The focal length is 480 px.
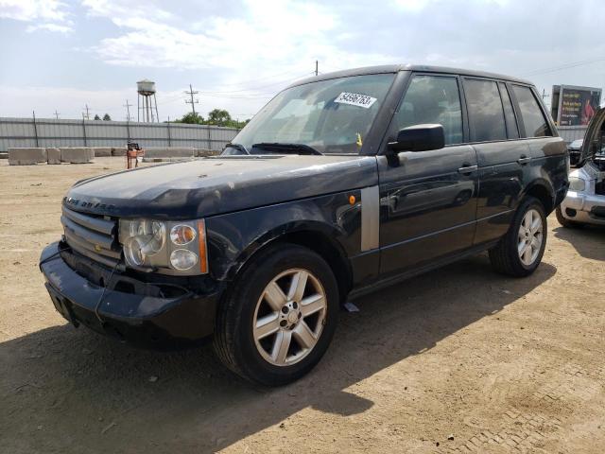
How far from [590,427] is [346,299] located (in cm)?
147

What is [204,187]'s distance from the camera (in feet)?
7.89

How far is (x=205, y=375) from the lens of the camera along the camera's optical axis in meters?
2.94

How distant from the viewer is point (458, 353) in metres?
3.19

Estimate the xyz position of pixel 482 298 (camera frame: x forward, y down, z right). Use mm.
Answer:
(4215, 625, 1578)

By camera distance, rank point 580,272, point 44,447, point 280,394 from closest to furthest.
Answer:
point 44,447 → point 280,394 → point 580,272

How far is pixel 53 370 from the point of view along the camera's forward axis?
9.84 ft

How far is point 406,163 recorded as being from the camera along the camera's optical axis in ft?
10.7

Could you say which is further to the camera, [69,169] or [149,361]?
[69,169]

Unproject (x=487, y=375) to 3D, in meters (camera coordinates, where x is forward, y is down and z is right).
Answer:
(2.92, 0.90, 1.12)

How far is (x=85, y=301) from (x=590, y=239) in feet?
21.0

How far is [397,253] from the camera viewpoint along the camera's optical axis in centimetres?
331

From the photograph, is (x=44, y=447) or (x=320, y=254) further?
(x=320, y=254)

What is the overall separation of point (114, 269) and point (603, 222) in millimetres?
6322

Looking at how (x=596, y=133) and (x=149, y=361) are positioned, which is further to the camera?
(x=596, y=133)

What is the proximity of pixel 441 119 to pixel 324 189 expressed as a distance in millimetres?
1461

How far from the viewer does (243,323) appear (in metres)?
2.48

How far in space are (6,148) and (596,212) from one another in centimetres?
3575

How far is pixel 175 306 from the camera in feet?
7.49

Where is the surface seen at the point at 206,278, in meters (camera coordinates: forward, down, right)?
(2.37, 0.25, -0.47)

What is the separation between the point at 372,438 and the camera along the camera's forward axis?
2.33 meters

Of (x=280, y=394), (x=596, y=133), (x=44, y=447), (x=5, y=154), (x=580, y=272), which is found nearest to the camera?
(x=44, y=447)

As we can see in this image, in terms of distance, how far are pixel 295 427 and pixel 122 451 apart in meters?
0.83
